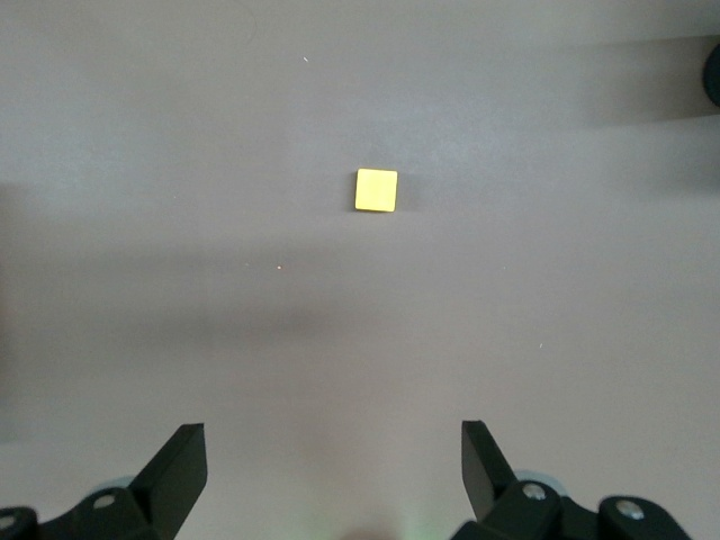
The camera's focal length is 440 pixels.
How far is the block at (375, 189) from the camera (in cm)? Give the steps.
True size ≈ 5.3 cm
Endpoints: (374, 211), (377, 168)
Size in pixels = sqrt((377 - 374)^2 + (211 - 168)^2) = 43 px
Depth = focal length * true size / size in pixels = 440 * 5.3 / 43 = 54.2 cm
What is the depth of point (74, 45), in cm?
55.3
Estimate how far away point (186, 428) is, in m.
0.17
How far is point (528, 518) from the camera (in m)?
0.10
